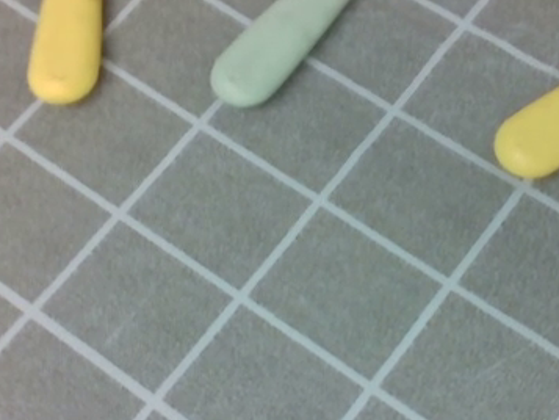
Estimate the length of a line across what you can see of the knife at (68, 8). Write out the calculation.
True size: about 2.0 cm
Opposite edges: (40, 4), (102, 13)
Size in pixels = sqrt((102 - 40)^2 + (13 - 4)^2) = 63 px
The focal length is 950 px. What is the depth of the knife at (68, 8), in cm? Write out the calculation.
Distance from the camera = focal length * true size / size in pixels = 950 * 2.0 / 63 = 30.2 cm
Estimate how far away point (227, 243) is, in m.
0.279
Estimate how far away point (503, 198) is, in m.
0.279
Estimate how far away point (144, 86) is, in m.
0.300
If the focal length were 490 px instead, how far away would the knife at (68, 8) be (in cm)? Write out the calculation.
Distance from the camera = focal length * true size / size in pixels = 490 * 2.0 / 63 = 15.6 cm
